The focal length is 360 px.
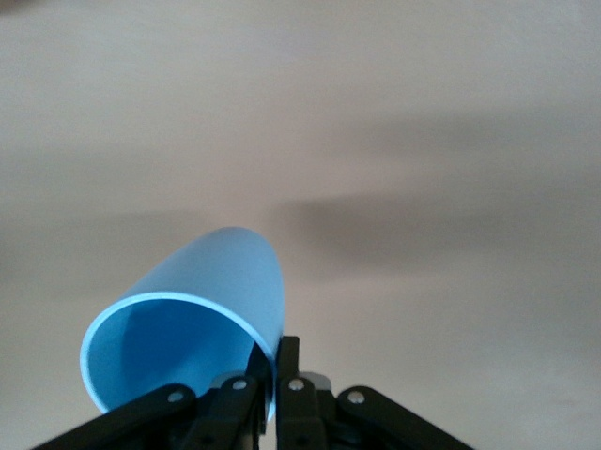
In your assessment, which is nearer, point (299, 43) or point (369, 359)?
point (299, 43)

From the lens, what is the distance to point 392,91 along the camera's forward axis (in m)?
0.291

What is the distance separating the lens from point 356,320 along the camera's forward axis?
384 mm

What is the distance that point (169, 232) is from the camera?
34.5 cm

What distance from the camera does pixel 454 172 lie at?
31.8cm

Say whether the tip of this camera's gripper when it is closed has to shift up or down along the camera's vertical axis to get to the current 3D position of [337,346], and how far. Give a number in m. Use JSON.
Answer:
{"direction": "down", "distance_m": 0.072}

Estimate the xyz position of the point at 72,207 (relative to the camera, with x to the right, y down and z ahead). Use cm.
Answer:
(-21.4, -1.8, 33.6)

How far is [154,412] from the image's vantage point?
0.335ft

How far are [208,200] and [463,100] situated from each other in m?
0.233

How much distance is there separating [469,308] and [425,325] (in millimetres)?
47

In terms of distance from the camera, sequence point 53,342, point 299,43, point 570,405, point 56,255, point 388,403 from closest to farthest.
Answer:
1. point 388,403
2. point 299,43
3. point 56,255
4. point 53,342
5. point 570,405

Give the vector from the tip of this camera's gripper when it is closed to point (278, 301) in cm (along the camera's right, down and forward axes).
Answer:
(-0.1, -2.4, 0.8)

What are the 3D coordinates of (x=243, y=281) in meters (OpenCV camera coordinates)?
(-0.024, 0.023, 0.150)

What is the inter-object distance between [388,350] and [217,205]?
242 mm

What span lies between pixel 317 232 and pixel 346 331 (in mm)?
121

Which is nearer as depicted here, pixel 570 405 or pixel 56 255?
pixel 56 255

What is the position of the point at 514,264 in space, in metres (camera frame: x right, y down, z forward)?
(0.207, 0.038, 0.354)

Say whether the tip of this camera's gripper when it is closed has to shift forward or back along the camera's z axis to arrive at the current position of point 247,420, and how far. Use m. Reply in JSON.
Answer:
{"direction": "back", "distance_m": 0.062}

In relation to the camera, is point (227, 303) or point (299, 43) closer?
point (227, 303)

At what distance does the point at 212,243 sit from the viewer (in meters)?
0.183

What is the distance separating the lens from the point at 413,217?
1.100ft

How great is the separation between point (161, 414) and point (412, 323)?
0.327 meters

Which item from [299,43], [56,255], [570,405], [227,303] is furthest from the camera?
[570,405]

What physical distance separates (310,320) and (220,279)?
258 millimetres

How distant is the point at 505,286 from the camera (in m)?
0.364

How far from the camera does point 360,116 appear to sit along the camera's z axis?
0.300 meters

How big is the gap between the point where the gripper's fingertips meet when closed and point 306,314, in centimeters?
22.0
